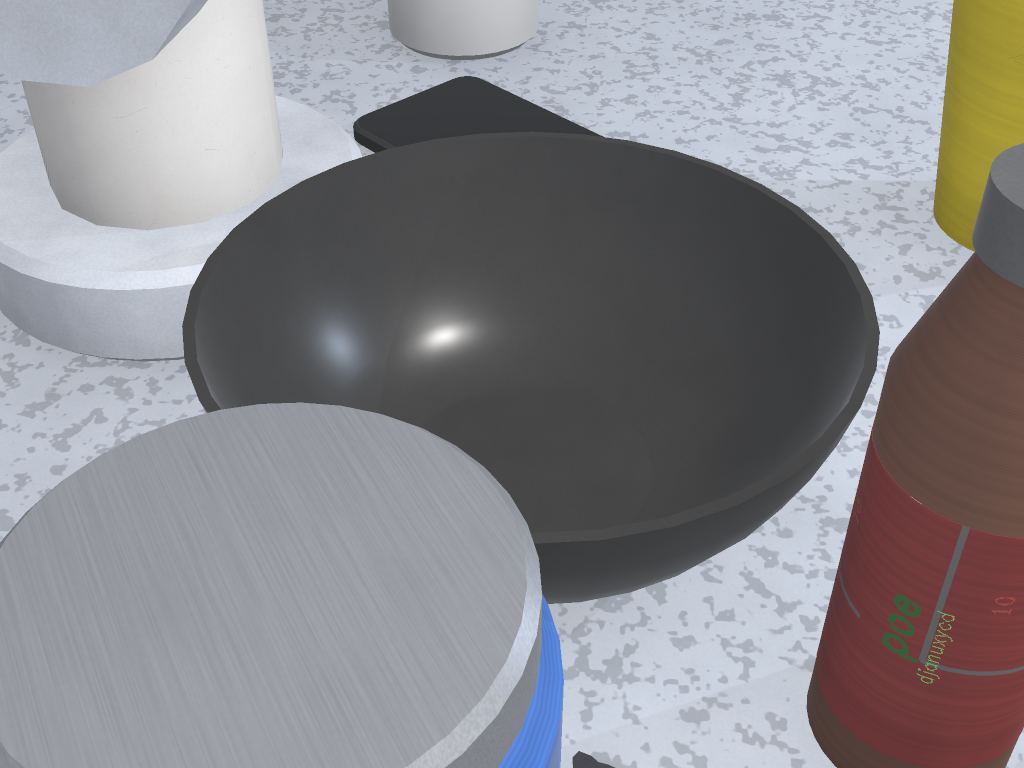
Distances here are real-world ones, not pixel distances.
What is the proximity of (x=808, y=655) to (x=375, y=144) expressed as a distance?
0.937ft

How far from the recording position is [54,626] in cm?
15.6

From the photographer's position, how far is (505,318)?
1.281ft

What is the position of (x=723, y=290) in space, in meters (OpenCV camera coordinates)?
(0.064, -0.028, 0.368)

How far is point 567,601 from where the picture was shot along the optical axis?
282 mm

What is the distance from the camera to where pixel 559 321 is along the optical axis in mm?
390

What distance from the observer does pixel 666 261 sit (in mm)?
380

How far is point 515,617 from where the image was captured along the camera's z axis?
6.16 inches

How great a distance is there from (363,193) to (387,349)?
0.157 ft

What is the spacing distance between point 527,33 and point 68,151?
26.2cm

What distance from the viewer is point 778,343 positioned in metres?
0.348

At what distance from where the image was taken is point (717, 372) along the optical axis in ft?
1.190

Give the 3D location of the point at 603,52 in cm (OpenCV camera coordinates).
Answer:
(4.3, -15.7, 58.0)

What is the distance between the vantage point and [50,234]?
392 millimetres

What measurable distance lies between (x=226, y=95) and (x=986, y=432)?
0.853 feet

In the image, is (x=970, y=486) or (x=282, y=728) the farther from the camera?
(x=970, y=486)

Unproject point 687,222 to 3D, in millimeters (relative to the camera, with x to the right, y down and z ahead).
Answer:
(54, -49, 374)

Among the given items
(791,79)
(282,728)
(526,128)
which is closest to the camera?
(282,728)

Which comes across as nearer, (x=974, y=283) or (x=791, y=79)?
(x=974, y=283)

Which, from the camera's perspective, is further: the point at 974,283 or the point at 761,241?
the point at 761,241

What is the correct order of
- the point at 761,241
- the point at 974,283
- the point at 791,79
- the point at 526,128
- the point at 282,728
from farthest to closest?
the point at 791,79
the point at 526,128
the point at 761,241
the point at 974,283
the point at 282,728

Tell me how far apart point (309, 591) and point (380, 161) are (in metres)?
0.232

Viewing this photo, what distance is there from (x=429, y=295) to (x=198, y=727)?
0.826ft
